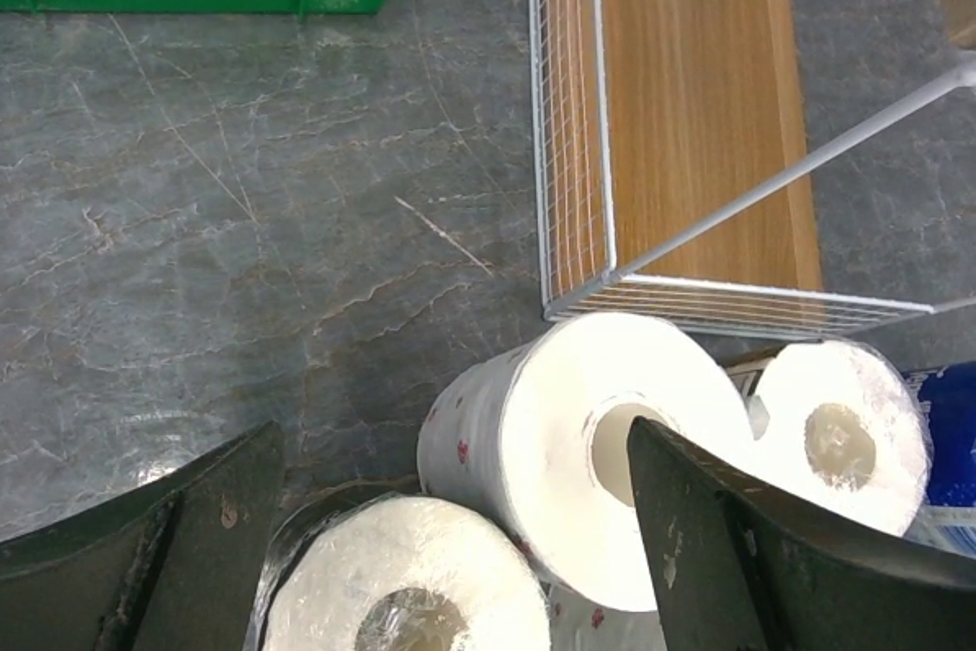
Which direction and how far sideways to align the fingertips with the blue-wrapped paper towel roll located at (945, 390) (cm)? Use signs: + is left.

-25.4

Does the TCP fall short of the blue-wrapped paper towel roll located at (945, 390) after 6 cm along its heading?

yes

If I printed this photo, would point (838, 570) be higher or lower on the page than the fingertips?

lower

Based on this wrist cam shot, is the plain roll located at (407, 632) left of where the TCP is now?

yes

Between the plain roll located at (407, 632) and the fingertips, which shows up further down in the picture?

the plain roll located at (407, 632)

